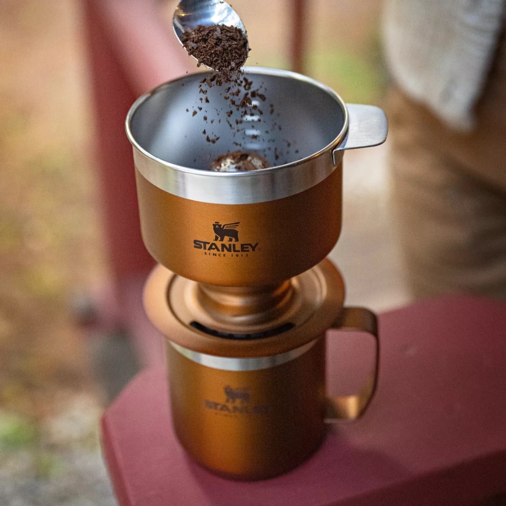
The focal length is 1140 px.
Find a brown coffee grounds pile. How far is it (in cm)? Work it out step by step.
Position in the image: (217, 49)
Edge pixels: (183, 32), (244, 62)
Apparent size = sqrt((244 - 183)**2 + (62 - 32)**2) = 68 px
Physical size ~ 3.5 cm
Distance from the camera = focal length * physical size / apparent size = 1140 * 3.5 / 68 = 58.7 cm
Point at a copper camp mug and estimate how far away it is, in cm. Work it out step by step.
Position in the image: (255, 385)
Edge pixels: (170, 393), (377, 373)
Apparent size = sqrt((377 - 170)**2 + (393 - 373)**2) = 208 px
Physical size ~ 11.6 cm
Distance from the camera = focal length * physical size / apparent size = 1140 * 11.6 / 208 = 63.6 cm
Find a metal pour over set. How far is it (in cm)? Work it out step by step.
Position in the image: (248, 267)
Edge pixels: (245, 70), (254, 477)
Apparent size = sqrt((254 - 245)**2 + (477 - 70)**2) = 407 px
Physical size ~ 22.3 cm
Distance from the camera = focal length * physical size / apparent size = 1140 * 22.3 / 407 = 62.5 cm
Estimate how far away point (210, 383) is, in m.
0.629
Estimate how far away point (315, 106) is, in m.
0.622
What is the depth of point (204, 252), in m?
0.578
